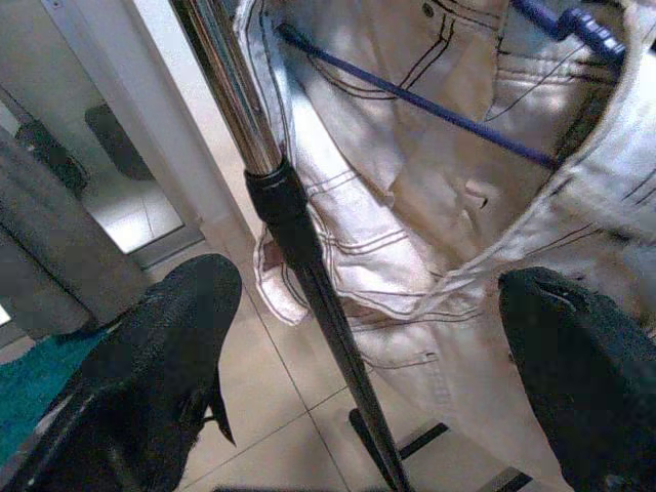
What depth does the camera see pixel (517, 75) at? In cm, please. 16.2
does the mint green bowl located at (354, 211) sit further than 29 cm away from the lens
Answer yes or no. Mint green bowl not visible
